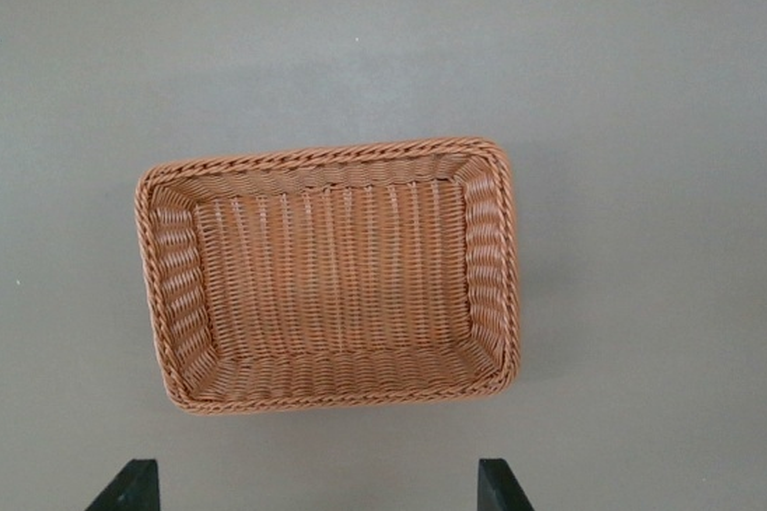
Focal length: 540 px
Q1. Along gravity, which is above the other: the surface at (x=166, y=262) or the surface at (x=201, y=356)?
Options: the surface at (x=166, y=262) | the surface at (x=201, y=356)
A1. the surface at (x=166, y=262)

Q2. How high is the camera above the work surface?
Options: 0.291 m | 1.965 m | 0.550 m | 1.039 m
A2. 0.550 m

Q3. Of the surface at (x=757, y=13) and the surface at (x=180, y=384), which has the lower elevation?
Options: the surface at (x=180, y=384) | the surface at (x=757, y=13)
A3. the surface at (x=757, y=13)

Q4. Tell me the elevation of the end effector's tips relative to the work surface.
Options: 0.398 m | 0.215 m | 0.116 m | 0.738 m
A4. 0.398 m

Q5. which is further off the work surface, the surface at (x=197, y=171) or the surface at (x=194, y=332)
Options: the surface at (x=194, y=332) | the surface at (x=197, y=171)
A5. the surface at (x=197, y=171)

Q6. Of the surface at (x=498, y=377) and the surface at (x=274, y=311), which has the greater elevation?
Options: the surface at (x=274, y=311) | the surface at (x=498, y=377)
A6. the surface at (x=498, y=377)

